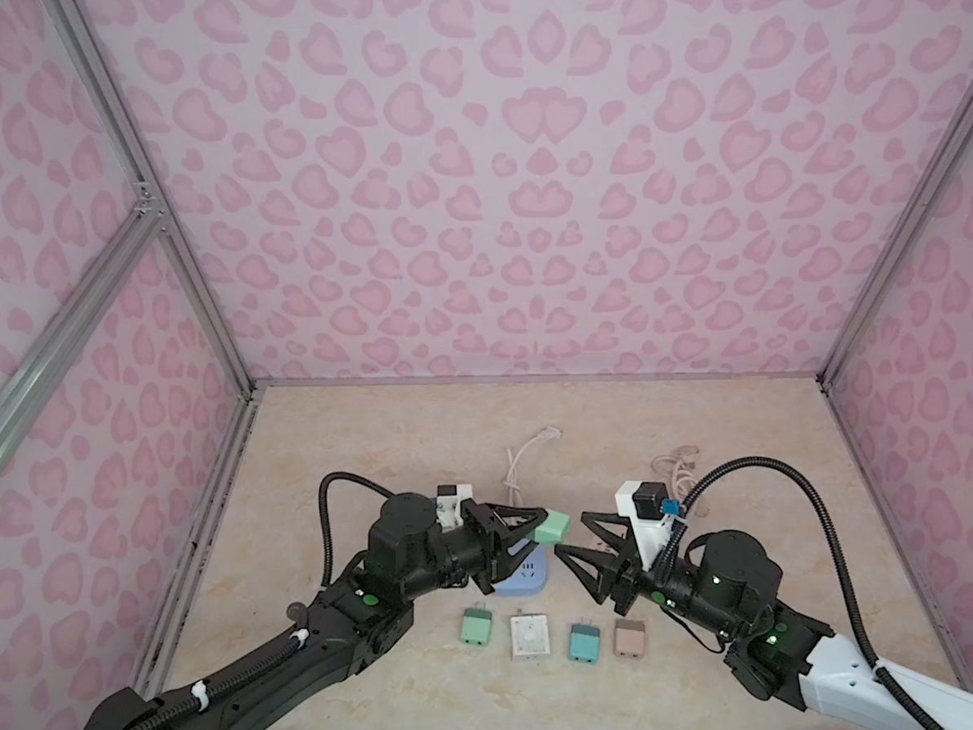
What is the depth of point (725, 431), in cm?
115.5
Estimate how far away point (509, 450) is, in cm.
106.7
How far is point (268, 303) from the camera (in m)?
1.122
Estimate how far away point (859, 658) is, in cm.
54.8
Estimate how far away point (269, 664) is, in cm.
49.8
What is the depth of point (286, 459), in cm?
112.6
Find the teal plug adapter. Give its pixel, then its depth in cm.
(584, 645), 87.2 cm
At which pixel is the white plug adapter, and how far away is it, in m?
(531, 637), 0.871 m
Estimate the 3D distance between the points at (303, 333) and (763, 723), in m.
1.001
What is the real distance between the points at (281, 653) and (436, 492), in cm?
30.5
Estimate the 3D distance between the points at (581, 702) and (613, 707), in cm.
4.4
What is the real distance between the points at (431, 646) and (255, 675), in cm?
42.1
